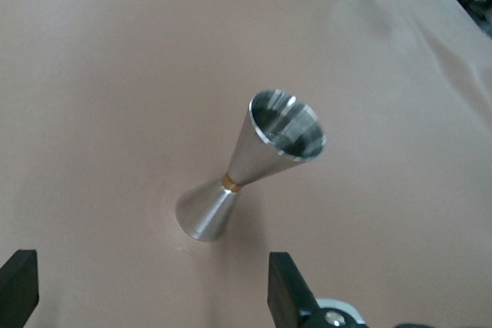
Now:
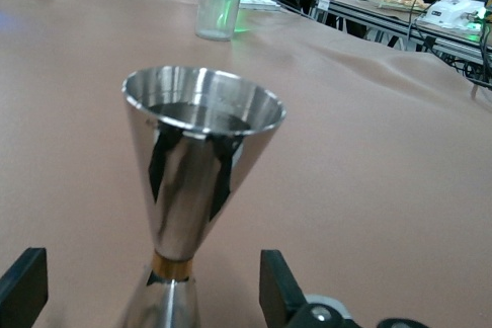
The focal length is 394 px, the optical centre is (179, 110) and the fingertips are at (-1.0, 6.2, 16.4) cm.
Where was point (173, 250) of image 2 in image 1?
[236, 177]
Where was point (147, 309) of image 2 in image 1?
[207, 196]
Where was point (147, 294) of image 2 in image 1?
[214, 189]
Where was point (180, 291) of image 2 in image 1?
[230, 196]
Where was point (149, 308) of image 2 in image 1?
[209, 196]
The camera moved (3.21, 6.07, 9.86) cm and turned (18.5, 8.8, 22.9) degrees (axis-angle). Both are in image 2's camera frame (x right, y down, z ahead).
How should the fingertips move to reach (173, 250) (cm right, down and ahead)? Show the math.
Same point in image 1: (236, 177)
Lens distortion: small
With the camera's turn undone = (236, 177) rotated by (-18.5, -8.8, -22.9) degrees = (229, 296)
Shift in x = 229 − 173 = 56 px
Pixels from centre = 229 − 179 = 50 px
Depth = (focal length × move right − pixels from centre × move ahead) / shift = (394 × 3.21 − 50 × 9.86) / 56 = (1264.74 − 493) / 56 = 771.74 / 56 = 13.8 cm
Right of the camera = (x − centre x) × depth / focal length = (173 − 179) × 13.8 / 394 = -0.2 cm
Down from the camera = (y − centre y) × depth / focal length = (250 − 110) × 13.8 / 394 = 4.9 cm
Offset = (right, down, depth) − fingertips = (-0.2, 4.9, 13.8) − (-1.0, 6.2, 16.4) = (0.8, -1.3, -2.6) cm
Between the fingers? maybe
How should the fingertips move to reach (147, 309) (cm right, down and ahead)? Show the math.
Same point in image 1: (207, 196)
Lens distortion: small
With the camera's turn undone = (207, 196) rotated by (-18.5, -8.8, -22.9) degrees = (210, 332)
Shift in x = 210 − 147 = 63 px
Pixels from centre = 210 − 179 = 31 px
Depth = (focal length × move right − pixels from centre × move ahead) / shift = (394 × 3.21 − 31 × 9.86) / 63 = (1264.74 − 305.66) / 63 = 959.08 / 63 = 15.2 cm
Right of the camera = (x − centre x) × depth / focal length = (147 − 179) × 15.2 / 394 = -1.2 cm
Down from the camera = (y − centre y) × depth / focal length = (309 − 110) × 15.2 / 394 = 7.7 cm
Offset = (right, down, depth) − fingertips = (-1.2, 7.7, 15.2) − (-1.0, 6.2, 16.4) = (-0.2, 1.5, -1.2) cm
Between the fingers? maybe
